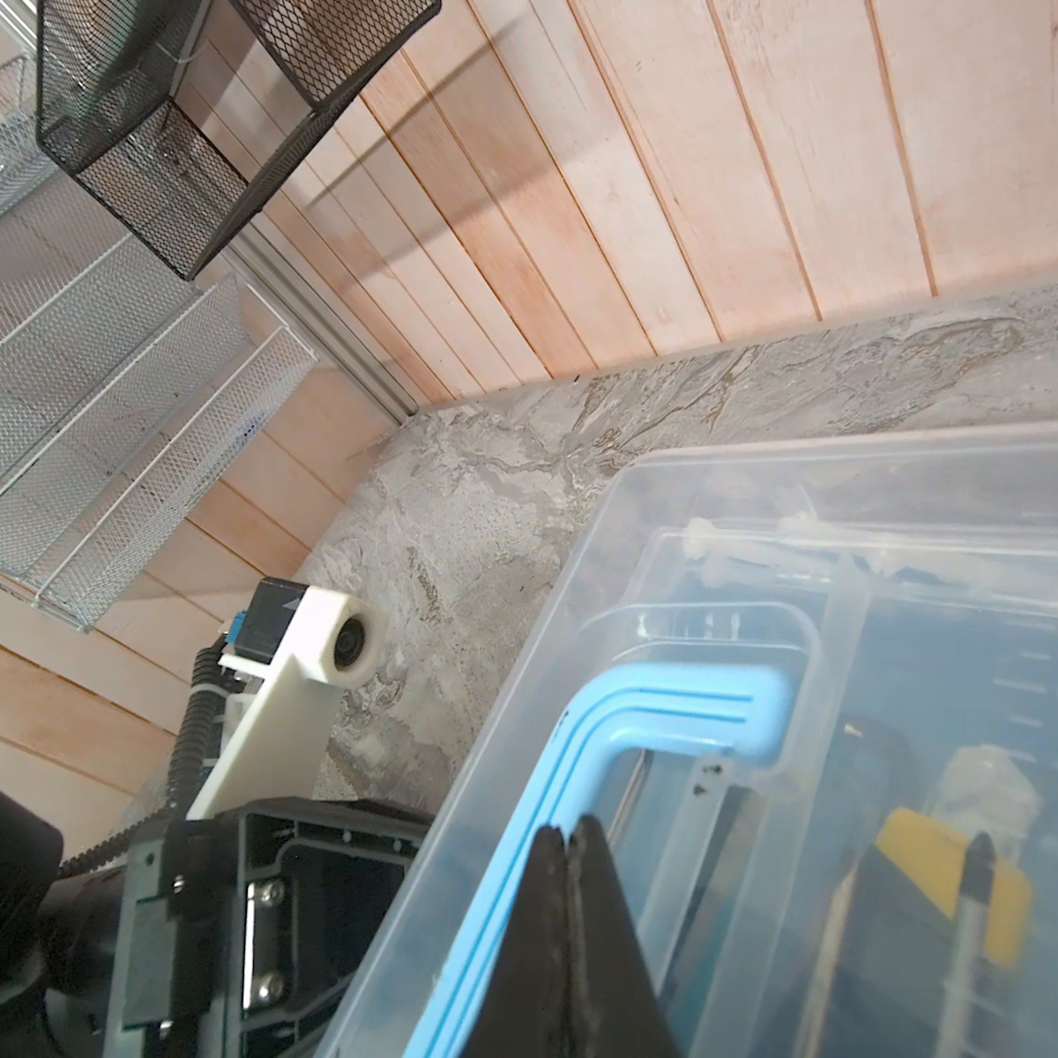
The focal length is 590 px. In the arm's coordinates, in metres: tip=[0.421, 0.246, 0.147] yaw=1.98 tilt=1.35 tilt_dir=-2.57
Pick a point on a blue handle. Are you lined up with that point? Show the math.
Blue handle: at (689, 711)
Where the gripper would land if lowered straight down: (847, 1014)
Error right in the picture: about 0.019 m (measured parallel to the ground, though from here the point appears left of the landing spot)
Error up in the picture: about 0.027 m
Picture right, in the arm's axes = (cos(yaw), sin(yaw)) = (cos(1.98), sin(1.98)) = (-0.398, 0.917)
Picture up, in the arm's axes = (-sin(yaw), cos(yaw)) = (-0.917, -0.398)
Move = error right * picture right + error up * picture up = 0.019 * (-0.398, 0.917) + 0.027 * (-0.917, -0.398) = (-0.032, 0.007) m
New position = tip + move = (0.421, 0.246) + (-0.032, 0.007) = (0.389, 0.253) m
Length of the move = sqrt((-0.032)^2 + 0.007^2) = 0.033 m
Lined up (within 0.02 m)? 0.033 >= 0.02, so no
